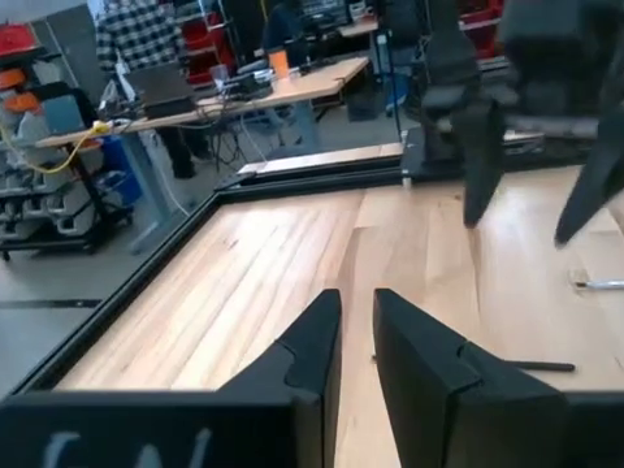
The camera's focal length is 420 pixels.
Tell me the distance from the camera to point (261,165).
0.82 m
Tell me the distance from the camera to point (129,99).
2.34 m
Tell me the distance from the camera to point (596,425).
0.03 m
Tell me the distance from the camera to point (190,95).
2.08 m
Tell me the distance from the camera to point (40,281).
2.55 m
Tell me the distance from the camera to point (17,303).
2.36 m
